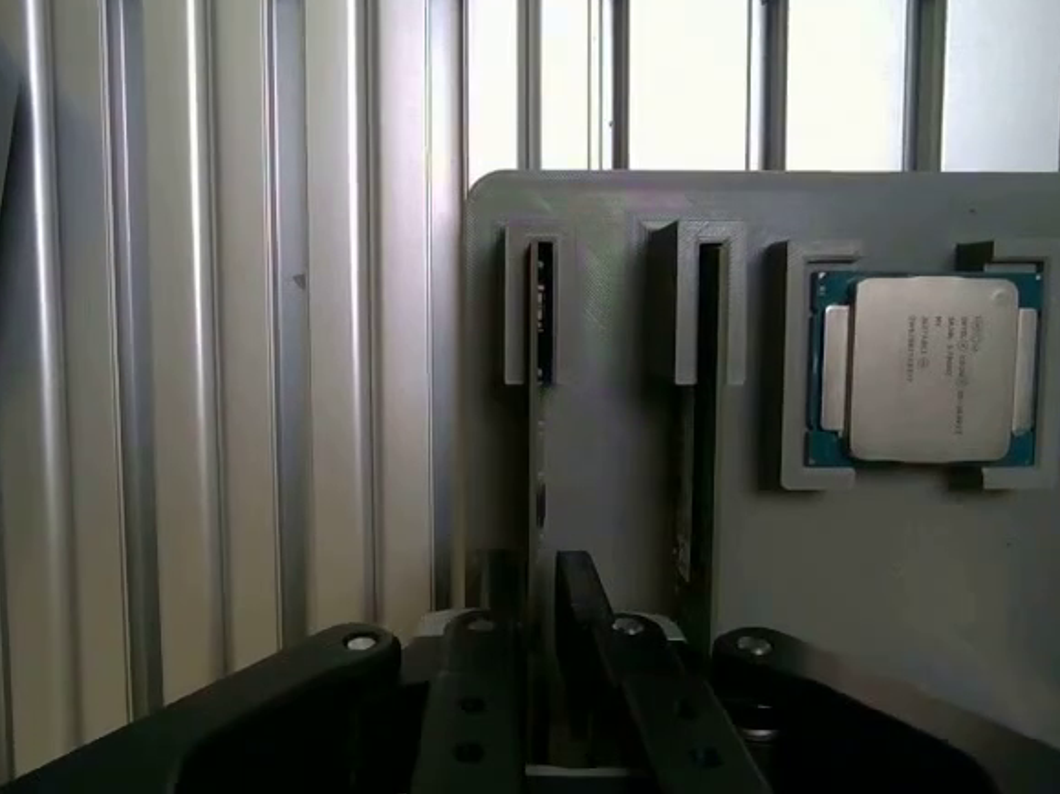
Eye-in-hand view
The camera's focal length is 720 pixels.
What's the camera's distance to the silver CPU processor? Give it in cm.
16.1
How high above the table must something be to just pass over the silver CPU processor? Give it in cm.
2.2
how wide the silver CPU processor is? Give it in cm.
4.9
